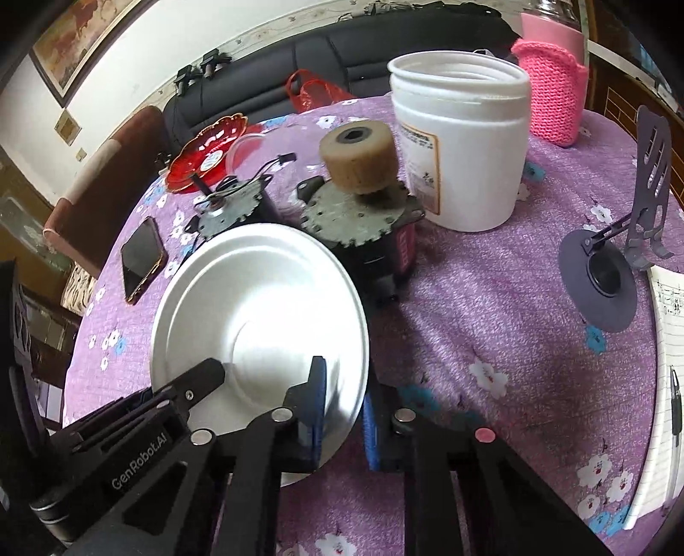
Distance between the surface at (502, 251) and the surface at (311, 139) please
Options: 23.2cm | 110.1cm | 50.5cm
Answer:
23.2cm
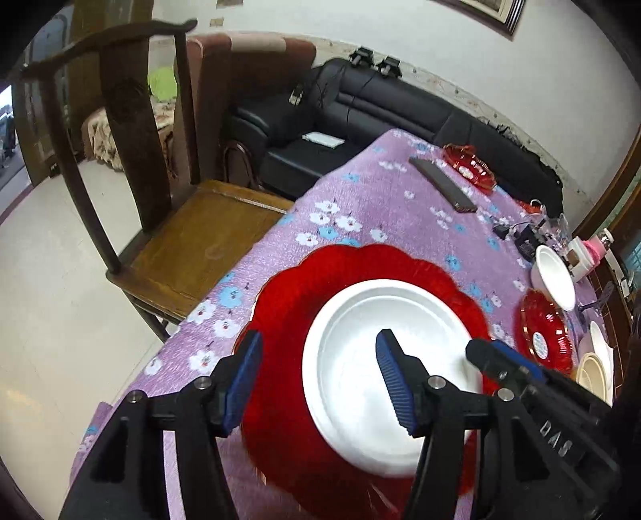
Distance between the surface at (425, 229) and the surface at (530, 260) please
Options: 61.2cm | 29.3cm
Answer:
29.3cm
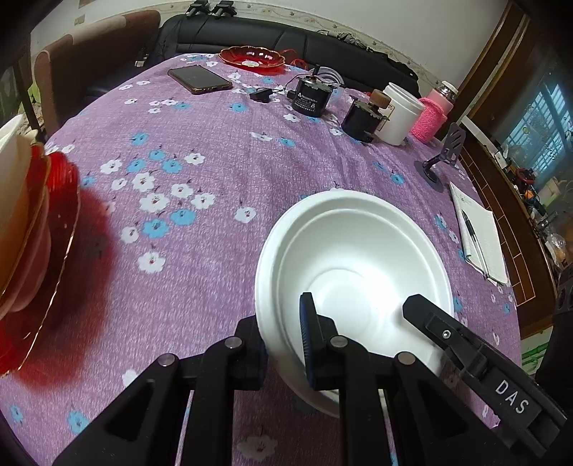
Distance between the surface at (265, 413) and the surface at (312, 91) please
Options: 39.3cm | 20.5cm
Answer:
39.3cm
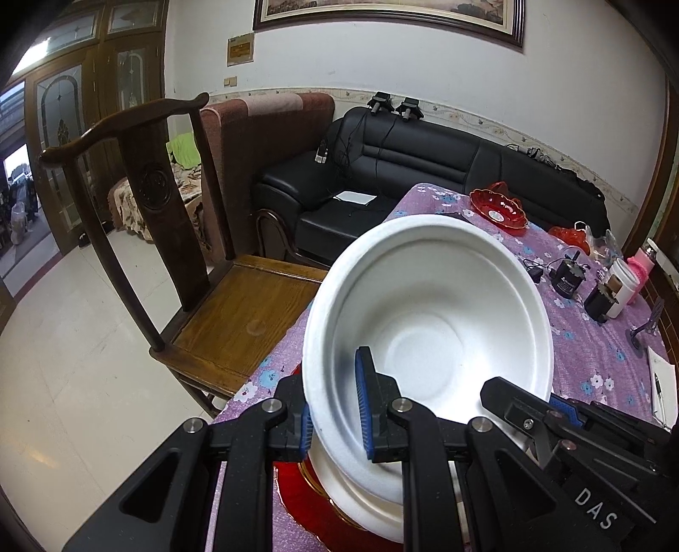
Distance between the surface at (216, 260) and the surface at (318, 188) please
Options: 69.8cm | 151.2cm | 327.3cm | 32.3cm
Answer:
69.8cm
